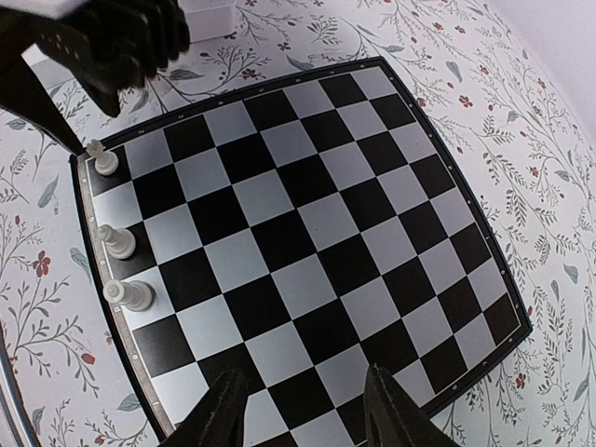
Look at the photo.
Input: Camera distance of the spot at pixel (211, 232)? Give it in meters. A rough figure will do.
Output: 0.19 m.
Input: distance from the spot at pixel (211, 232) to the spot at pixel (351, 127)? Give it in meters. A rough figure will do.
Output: 0.13 m.
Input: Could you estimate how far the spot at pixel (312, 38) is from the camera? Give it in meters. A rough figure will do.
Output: 0.28 m.
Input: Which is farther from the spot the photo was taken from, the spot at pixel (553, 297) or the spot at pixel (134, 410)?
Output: The spot at pixel (553, 297).
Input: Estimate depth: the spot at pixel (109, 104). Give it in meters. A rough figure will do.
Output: 0.16 m.
